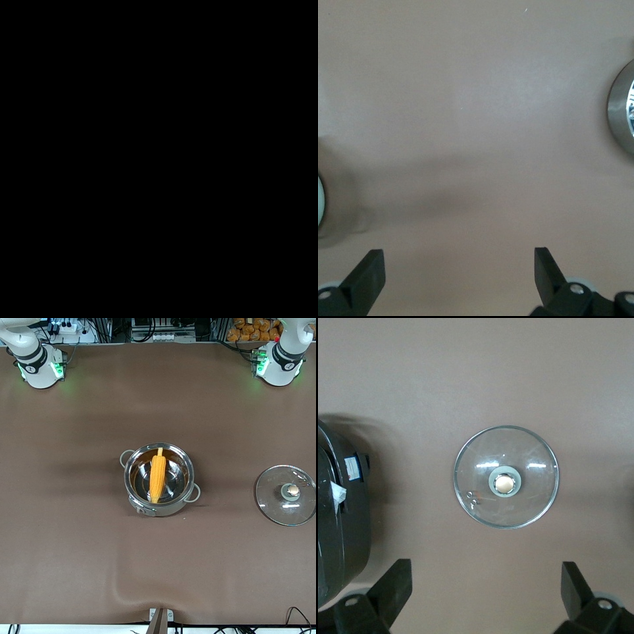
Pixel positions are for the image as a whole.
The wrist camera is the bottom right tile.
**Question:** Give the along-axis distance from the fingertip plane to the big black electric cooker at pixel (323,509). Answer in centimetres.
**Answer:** around 27.5 cm

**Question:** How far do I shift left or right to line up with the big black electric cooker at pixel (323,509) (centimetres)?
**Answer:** 30.3 cm left

